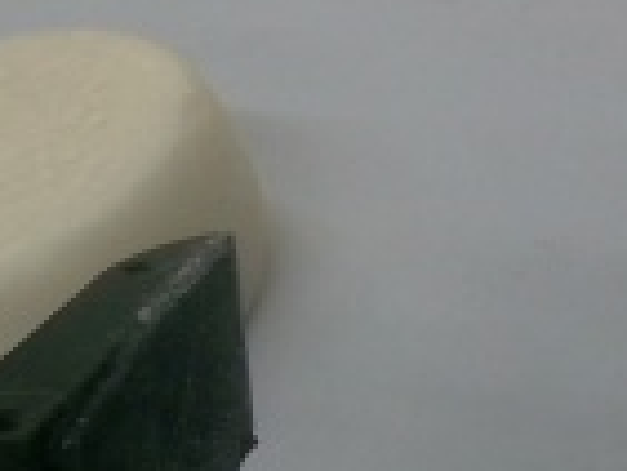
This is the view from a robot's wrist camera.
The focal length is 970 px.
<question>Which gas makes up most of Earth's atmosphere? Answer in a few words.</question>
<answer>Nitrogen.</answer>
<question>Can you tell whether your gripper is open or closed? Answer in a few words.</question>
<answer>No, only one finger is clearly visible.</answer>
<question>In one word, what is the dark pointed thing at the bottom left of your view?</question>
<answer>Gripper</answer>
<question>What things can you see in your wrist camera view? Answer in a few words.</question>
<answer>A smooth rounded cream object, a dark gripper finger and a pale grey surface.</answer>
<question>If I'm looking through this camera, how far away is the spot at <357, 393>?</question>
<answer>About 150 millimetres</answer>
<question>I want to know how far the spot at <144, 206> is from the camera.</question>
<answer>About 141 millimetres</answer>
<question>Estimate the true distance between the spot at <504, 428> and the spot at <91, 291>.</question>
<answer>About 70 millimetres</answer>
<question>What's the range from the camera to the cream soap bar at <24, 211>?</question>
<answer>About 142 millimetres</answer>
